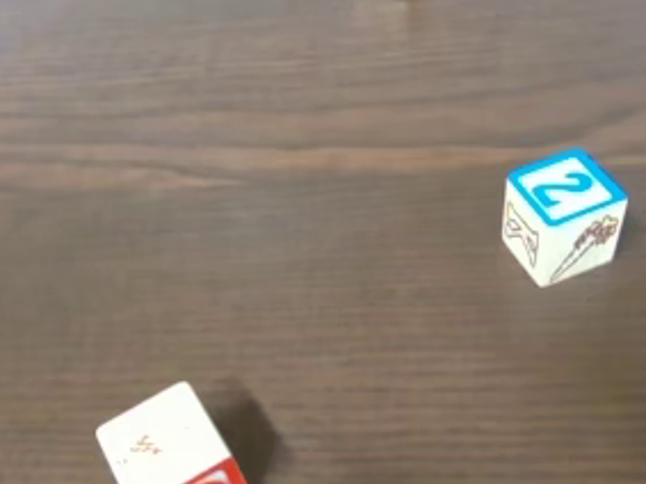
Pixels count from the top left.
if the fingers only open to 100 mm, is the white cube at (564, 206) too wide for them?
Nope

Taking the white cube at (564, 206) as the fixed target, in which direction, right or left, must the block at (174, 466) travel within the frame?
Right

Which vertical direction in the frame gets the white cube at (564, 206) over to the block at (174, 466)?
Down

